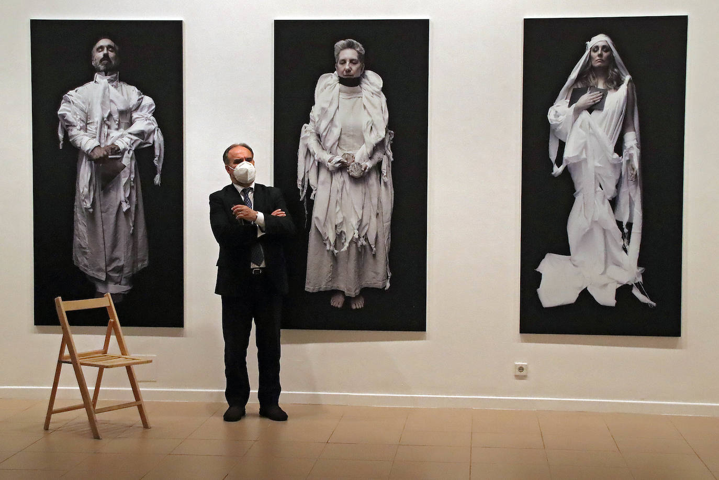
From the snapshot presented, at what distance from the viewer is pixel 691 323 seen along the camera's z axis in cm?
444

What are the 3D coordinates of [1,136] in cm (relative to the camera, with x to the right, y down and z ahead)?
(-245, -71, 478)

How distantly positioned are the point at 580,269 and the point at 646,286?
42cm

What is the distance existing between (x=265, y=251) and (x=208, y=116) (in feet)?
3.55

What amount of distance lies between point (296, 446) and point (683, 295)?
2.60 metres

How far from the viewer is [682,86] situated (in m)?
4.38

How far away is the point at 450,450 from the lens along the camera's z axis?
3738 mm

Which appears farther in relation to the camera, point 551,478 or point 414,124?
point 414,124

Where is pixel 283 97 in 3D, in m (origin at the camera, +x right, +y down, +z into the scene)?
(-0.50, -0.94, 4.61)

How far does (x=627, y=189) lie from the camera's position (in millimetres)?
4418

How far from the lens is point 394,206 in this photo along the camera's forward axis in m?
4.57

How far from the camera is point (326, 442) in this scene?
3.88 metres

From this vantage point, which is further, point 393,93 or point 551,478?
point 393,93

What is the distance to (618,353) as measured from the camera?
14.7ft

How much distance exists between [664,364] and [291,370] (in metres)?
2.42

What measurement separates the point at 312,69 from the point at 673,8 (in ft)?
7.61

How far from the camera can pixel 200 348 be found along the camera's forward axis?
473cm

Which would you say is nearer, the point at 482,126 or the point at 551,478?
the point at 551,478

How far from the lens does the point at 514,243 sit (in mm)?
4539

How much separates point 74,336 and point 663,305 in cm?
392

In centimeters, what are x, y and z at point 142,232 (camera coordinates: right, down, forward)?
(-147, -5, 471)
